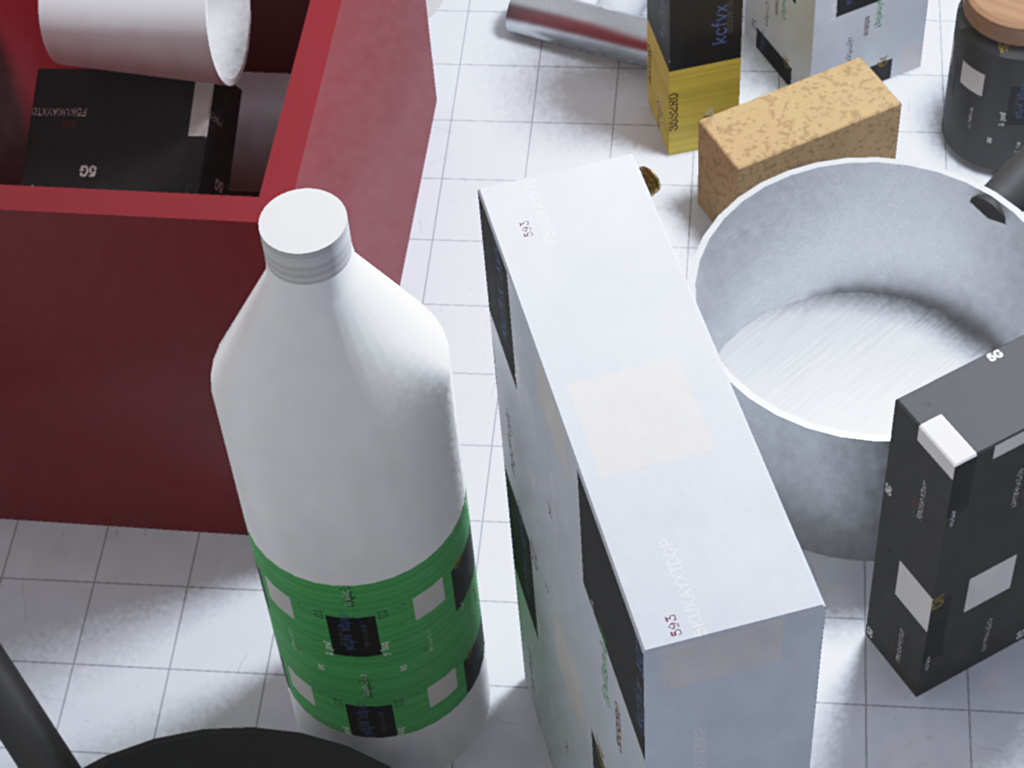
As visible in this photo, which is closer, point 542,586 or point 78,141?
point 542,586

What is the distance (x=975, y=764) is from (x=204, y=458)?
367 mm

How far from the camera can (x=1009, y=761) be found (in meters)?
0.95

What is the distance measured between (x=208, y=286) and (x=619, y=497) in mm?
301

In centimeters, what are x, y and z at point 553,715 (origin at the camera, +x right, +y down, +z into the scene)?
(1.7, 13.6, 90.5)

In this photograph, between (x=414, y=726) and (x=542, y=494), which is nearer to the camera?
(x=542, y=494)

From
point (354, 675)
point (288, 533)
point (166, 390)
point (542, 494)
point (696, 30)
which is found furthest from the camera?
point (696, 30)

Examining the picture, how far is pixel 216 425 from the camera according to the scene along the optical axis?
3.215 feet

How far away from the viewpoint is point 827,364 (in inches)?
42.78

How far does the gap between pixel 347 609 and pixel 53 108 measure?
0.34m

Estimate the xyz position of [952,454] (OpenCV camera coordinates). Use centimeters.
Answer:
(16.8, 2.7, 84.1)

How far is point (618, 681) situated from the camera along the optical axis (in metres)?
0.69

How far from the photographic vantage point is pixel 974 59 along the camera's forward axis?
1.11 m

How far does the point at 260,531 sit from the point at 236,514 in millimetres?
202

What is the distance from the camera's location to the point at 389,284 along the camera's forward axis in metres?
0.79

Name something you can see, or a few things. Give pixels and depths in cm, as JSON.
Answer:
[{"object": "bottle", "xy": [354, 493], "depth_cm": 79.3}]

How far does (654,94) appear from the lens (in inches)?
46.91

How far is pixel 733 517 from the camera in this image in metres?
0.65
